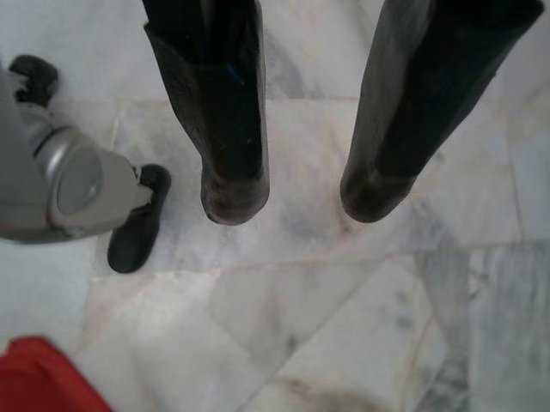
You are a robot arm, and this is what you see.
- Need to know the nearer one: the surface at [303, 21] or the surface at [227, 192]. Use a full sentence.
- Weighing the surface at [303, 21] against the surface at [227, 192] for camera distance, the nearer is the surface at [227, 192].
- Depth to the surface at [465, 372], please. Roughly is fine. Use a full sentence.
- The camera is separated from the surface at [465, 372] by 651 millimeters.
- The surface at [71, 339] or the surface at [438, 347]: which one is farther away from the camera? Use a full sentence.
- Between the surface at [71, 339] and the surface at [438, 347], the object deeper in the scene is the surface at [438, 347].
